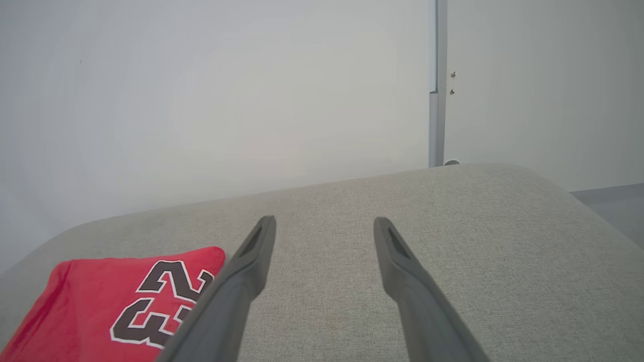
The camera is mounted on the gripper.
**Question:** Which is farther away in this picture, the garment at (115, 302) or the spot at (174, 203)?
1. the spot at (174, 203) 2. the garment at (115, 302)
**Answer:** 1.

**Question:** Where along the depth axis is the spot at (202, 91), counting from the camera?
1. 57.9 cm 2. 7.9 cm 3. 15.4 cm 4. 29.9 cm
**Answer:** 1.

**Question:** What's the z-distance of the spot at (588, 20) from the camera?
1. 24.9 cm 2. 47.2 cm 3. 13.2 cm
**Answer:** 2.

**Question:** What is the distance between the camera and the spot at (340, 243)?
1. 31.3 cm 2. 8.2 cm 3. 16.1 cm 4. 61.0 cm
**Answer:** 1.

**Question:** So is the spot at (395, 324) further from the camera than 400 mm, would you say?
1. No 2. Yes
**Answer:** 1.

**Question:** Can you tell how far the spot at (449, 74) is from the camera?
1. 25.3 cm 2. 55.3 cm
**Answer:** 2.

